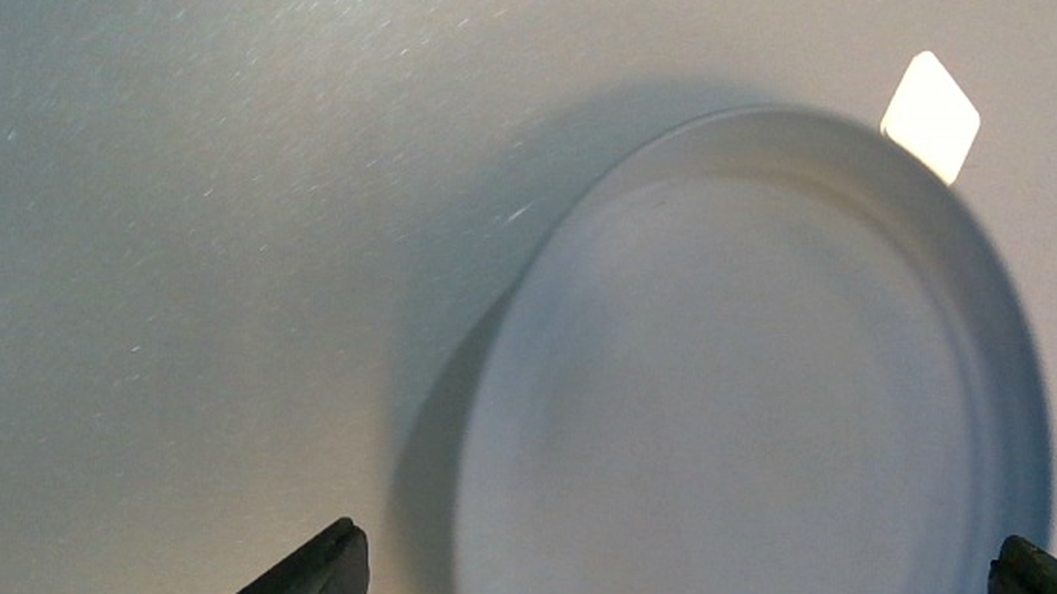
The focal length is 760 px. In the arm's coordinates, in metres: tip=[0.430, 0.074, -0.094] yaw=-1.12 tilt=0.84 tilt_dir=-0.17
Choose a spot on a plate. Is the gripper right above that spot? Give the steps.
Plate: pixel (756, 439)
Where the gripper would land: (440, 521)
Error right in the picture ≈ 0.084 m
Error up in the picture ≈ 0.023 m
Picture right, in the arm's axes = (cos(yaw), sin(yaw)) = (cos(-1.12), sin(-1.12)) = (0.436, -0.900)
Picture up, in the arm's axes = (-sin(yaw), cos(yaw)) = (0.900, 0.436)
Move = error right × picture right + error up × picture up = 0.084 × (0.436, -0.900) + 0.023 × (0.900, 0.436) = (0.057, -0.066) m
New position = tip + move = (0.430, 0.074) + (0.057, -0.066) = (0.487, 0.008) m
Distance to move = √(0.057² + (-0.066)²) = 0.087 m
Lined up (within 0.02 m)? 0.087 ≥ 0.02, so no
